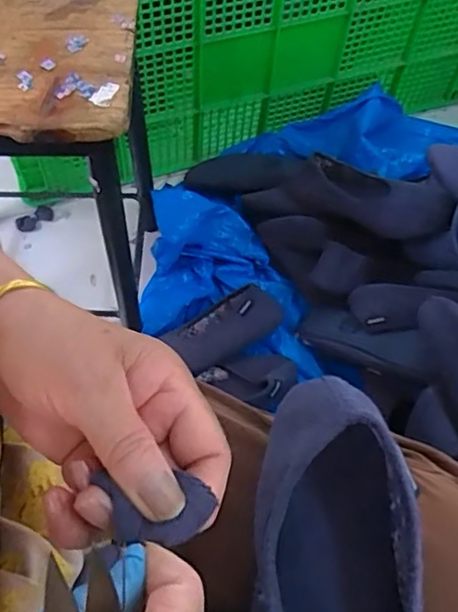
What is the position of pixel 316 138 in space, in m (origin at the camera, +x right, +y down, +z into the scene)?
(0.176, -0.339, 1.110)

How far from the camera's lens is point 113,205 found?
0.606 metres

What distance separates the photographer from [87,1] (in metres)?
0.579

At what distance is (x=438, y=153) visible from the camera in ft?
2.545

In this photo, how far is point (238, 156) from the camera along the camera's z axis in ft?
3.664

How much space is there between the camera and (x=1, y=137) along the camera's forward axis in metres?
0.491

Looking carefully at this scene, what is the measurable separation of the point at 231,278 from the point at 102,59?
21.09 inches

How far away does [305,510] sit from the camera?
0.347 metres

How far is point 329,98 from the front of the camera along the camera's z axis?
1136mm

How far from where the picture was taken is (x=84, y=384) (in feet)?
0.749

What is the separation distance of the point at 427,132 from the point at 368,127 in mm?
215

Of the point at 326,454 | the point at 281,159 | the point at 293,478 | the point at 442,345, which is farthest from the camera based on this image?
the point at 281,159

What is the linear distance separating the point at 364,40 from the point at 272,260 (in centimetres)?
49.1

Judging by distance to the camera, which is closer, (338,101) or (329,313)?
(329,313)

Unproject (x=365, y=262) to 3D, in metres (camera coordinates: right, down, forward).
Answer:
(0.210, -0.073, 0.899)

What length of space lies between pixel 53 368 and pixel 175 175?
3.170 feet

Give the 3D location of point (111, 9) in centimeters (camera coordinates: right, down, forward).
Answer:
(-12.9, -32.7, 56.9)

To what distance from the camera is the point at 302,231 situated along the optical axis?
0.954 meters

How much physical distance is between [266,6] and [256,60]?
0.100 meters

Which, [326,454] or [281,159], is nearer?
[326,454]

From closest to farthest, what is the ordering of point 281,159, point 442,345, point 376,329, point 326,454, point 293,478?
point 293,478, point 326,454, point 442,345, point 376,329, point 281,159

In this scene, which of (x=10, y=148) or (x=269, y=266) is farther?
(x=269, y=266)

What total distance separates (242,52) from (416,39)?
37.3 cm
